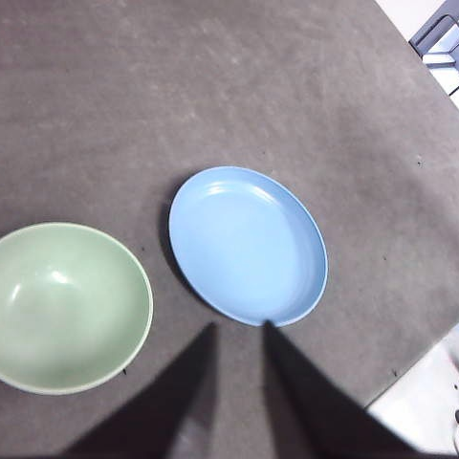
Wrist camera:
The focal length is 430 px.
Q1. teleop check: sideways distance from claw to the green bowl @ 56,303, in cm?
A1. 16.1 centimetres left

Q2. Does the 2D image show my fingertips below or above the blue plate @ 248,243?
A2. Below

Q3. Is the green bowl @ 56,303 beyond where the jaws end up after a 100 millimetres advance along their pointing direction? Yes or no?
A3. Yes

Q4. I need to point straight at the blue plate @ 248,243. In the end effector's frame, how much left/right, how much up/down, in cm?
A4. 0.7 centimetres right and 12.1 centimetres down

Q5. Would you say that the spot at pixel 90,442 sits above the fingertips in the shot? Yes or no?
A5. No

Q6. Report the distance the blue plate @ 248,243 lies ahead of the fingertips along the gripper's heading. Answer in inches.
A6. 14.3 inches

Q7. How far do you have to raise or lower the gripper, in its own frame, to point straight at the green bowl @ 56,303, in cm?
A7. 12.2 centimetres down

